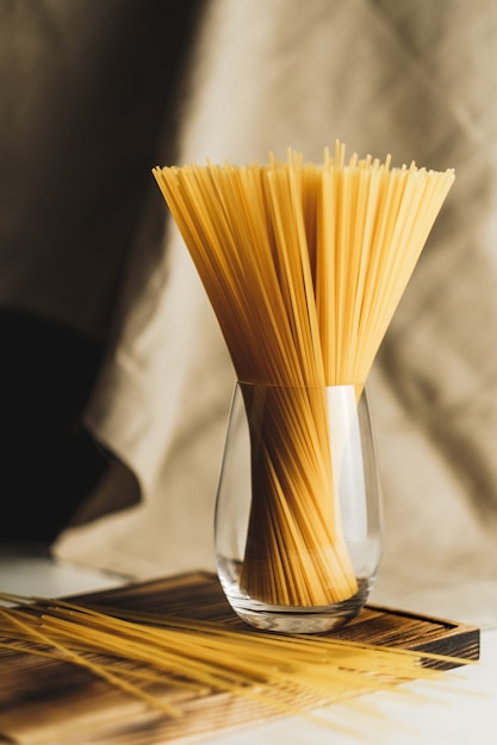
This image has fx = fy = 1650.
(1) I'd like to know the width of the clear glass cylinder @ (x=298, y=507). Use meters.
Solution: 0.088
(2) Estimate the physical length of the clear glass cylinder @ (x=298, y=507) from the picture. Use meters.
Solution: 0.132
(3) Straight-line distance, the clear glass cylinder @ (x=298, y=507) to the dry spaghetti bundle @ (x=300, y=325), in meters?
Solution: 0.099
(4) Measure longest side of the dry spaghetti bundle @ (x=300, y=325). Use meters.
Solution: 0.241
